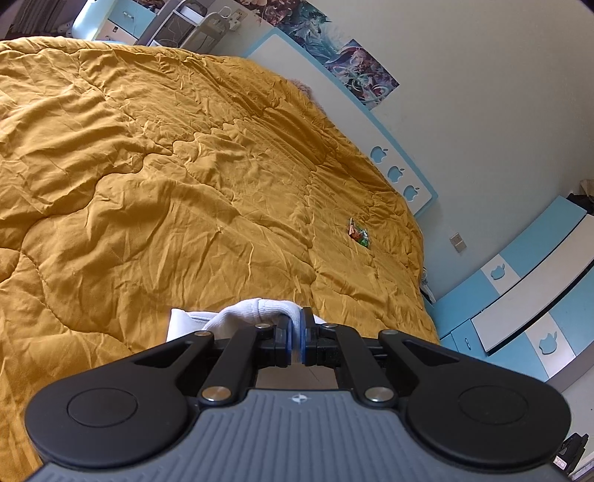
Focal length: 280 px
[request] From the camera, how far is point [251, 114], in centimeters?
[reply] 105.9 centimeters
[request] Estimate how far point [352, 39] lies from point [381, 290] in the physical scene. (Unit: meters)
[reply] 1.544 meters
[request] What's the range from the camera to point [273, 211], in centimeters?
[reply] 57.7 centimeters
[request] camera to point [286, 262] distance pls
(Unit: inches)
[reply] 17.6 inches
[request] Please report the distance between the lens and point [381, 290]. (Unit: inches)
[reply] 29.3 inches
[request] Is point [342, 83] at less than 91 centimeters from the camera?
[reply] no
